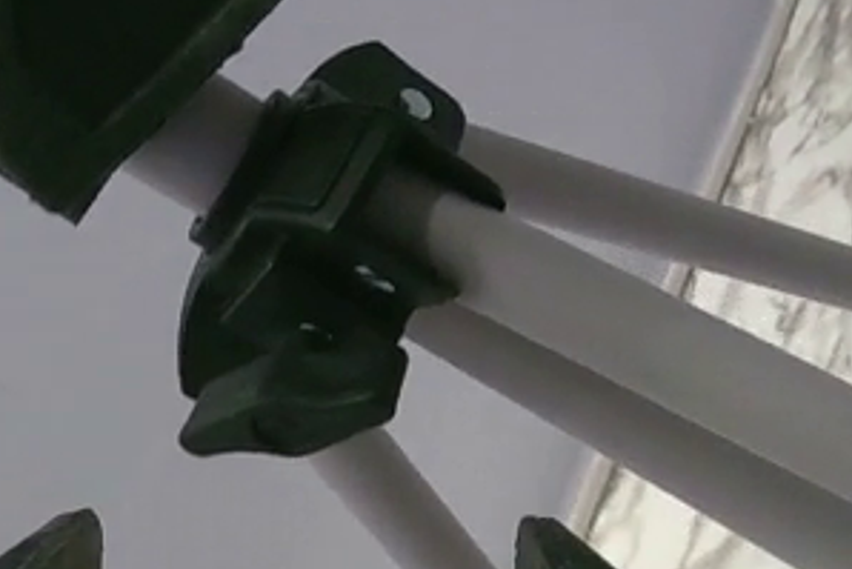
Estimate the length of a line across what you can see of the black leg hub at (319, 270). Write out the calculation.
Physical size ~ 6.4 cm
Edge pixels: (225, 454), (419, 77)
Apparent size = sqrt((419 - 225)**2 + (454 - 77)**2) = 424 px
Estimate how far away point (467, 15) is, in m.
0.68
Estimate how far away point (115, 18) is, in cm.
13.6
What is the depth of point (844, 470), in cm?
13.5
